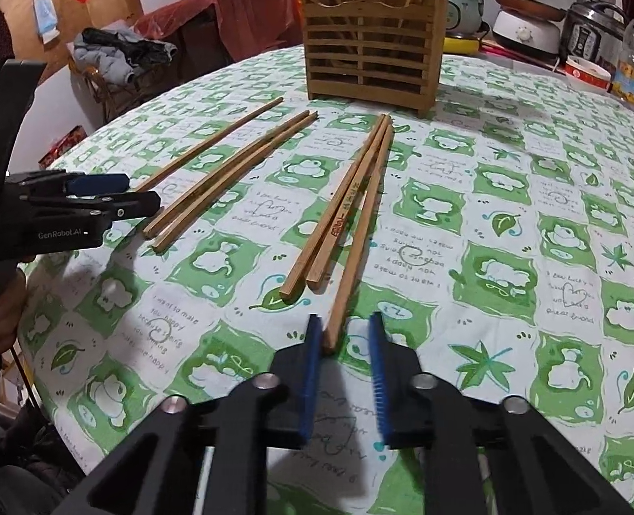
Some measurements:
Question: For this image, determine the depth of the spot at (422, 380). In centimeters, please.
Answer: 7.1 centimeters

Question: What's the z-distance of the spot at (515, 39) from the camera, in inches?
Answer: 22.2 inches

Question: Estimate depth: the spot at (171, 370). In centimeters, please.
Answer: 11.9 centimeters

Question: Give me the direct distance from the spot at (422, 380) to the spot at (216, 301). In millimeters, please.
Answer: 106 millimeters

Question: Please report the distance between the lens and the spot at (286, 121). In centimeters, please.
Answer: 28.0 centimeters

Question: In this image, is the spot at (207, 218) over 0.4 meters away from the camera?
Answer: nope

